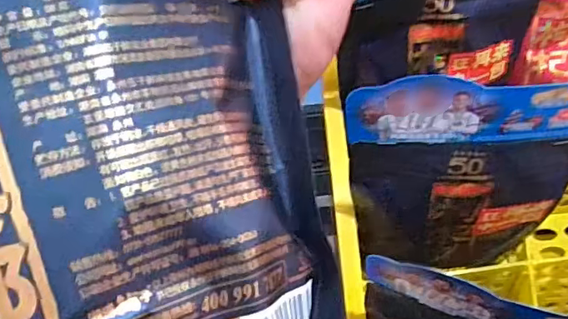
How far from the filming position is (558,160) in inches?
14.20

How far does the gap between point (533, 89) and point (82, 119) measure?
0.26 meters

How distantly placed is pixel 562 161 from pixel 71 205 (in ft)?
1.08

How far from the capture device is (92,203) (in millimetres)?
151

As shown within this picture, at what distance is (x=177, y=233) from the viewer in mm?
159

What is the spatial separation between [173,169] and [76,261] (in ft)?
0.12

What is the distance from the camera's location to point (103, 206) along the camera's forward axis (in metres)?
0.15

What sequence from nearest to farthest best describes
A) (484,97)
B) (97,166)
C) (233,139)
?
(97,166) → (233,139) → (484,97)

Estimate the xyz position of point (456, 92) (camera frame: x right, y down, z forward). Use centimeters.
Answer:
(10.4, -4.0, 31.7)

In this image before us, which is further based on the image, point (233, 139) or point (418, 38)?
point (418, 38)

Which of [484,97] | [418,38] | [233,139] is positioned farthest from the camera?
[418,38]

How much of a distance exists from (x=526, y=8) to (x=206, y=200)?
35.6 centimetres

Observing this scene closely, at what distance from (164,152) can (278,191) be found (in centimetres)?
4.8

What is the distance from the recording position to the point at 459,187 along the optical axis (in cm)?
37.5

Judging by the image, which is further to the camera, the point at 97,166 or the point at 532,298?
the point at 532,298

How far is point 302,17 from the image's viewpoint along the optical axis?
19.3cm

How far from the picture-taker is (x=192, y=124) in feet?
0.55

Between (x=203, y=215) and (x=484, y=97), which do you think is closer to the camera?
(x=203, y=215)

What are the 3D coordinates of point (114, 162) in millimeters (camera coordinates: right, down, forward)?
(-48, 1, 154)

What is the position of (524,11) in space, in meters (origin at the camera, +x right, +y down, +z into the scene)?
(0.190, -0.116, 0.416)

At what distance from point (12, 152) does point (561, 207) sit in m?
0.57

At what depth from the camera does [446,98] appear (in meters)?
0.32

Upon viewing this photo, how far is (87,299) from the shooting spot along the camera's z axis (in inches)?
5.76
